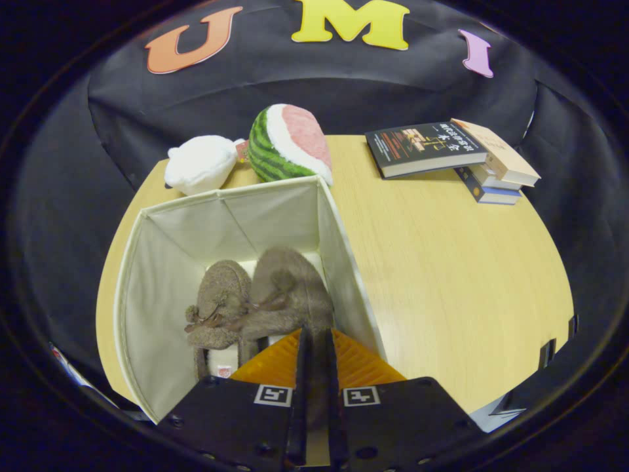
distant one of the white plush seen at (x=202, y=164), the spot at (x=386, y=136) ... spot at (x=386, y=136)
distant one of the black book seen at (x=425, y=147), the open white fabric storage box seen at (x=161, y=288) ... black book
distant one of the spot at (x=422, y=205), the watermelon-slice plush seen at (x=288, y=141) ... spot at (x=422, y=205)
